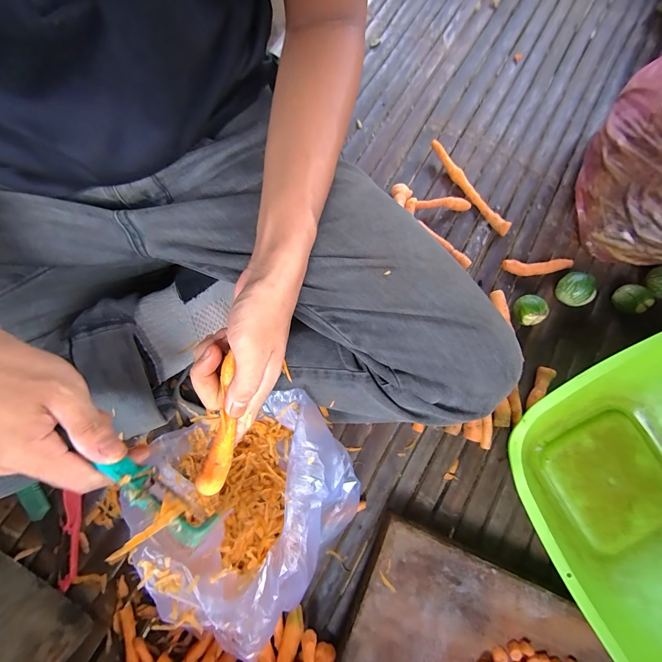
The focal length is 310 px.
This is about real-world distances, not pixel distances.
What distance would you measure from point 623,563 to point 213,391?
491 millimetres

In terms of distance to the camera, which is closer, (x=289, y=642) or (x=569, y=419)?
(x=289, y=642)

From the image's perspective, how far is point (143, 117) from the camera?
0.22m

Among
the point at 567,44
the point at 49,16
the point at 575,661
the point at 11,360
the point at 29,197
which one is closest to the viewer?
the point at 49,16

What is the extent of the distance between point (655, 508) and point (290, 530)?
0.44m

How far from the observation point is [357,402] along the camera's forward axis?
286mm

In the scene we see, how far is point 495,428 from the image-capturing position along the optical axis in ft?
1.25

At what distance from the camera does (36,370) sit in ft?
0.66

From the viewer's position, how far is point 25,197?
277 mm

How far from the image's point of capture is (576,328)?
42.7 cm

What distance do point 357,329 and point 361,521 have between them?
25.3 cm

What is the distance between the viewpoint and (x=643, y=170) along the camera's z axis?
14.33 inches

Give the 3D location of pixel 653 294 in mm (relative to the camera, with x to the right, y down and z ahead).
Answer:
(418, -47, 397)

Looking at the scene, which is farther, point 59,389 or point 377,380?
point 377,380

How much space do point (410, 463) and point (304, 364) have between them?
20.5 cm

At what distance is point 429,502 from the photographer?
1.219 feet

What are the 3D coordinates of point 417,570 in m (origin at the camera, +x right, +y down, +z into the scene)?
(0.092, 0.256, 0.327)

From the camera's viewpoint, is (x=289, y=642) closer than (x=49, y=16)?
No

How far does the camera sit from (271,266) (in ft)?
0.77

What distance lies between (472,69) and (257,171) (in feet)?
1.58

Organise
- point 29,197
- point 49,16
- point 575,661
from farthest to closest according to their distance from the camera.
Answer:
1. point 575,661
2. point 29,197
3. point 49,16

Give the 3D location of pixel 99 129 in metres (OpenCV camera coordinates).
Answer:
(-0.167, -0.146, 0.221)

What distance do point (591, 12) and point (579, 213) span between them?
0.45m
